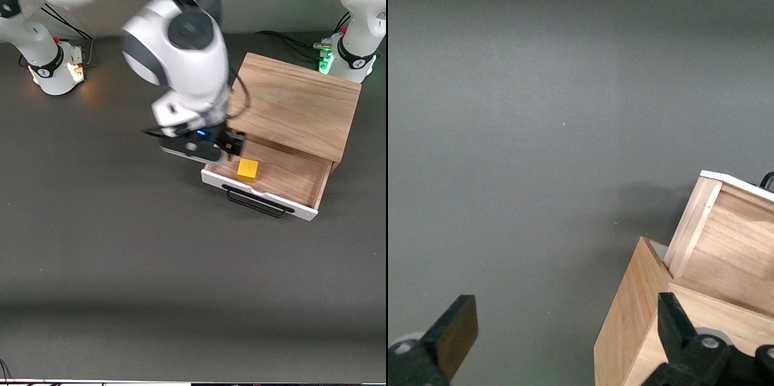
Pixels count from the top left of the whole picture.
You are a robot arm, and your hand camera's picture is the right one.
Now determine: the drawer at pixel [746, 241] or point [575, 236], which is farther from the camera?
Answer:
point [575, 236]
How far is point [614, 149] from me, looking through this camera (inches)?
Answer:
22.2
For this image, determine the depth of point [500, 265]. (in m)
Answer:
0.609
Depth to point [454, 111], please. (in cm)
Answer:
55.7
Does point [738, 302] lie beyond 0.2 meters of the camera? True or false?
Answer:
True.
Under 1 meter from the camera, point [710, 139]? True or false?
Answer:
True.
